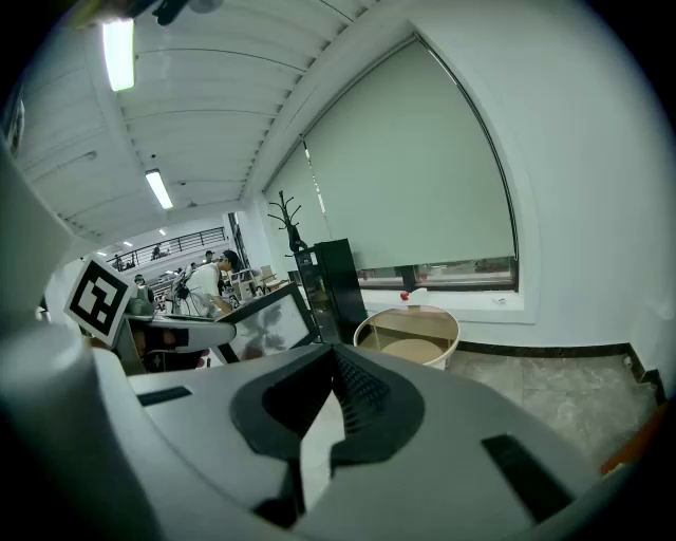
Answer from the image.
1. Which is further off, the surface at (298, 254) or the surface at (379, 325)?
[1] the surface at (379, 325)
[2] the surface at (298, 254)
2
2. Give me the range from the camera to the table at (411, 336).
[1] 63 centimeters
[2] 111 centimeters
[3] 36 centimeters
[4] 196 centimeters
2
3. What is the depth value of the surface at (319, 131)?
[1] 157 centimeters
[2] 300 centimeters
1
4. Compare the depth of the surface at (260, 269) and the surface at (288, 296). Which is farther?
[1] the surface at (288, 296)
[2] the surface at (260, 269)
2
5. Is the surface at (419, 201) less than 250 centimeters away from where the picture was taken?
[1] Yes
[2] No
1
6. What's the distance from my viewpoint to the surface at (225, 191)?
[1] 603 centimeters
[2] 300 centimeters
2
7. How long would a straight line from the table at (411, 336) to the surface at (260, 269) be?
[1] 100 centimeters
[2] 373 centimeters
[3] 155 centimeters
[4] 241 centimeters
2
